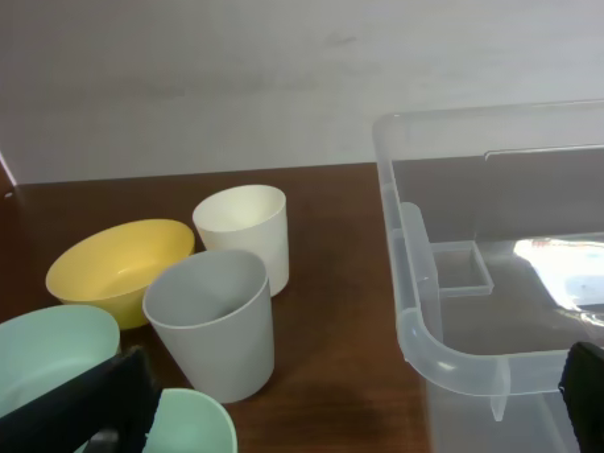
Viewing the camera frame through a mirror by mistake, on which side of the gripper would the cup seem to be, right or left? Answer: right
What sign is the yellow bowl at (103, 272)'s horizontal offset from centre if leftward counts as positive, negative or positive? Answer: positive
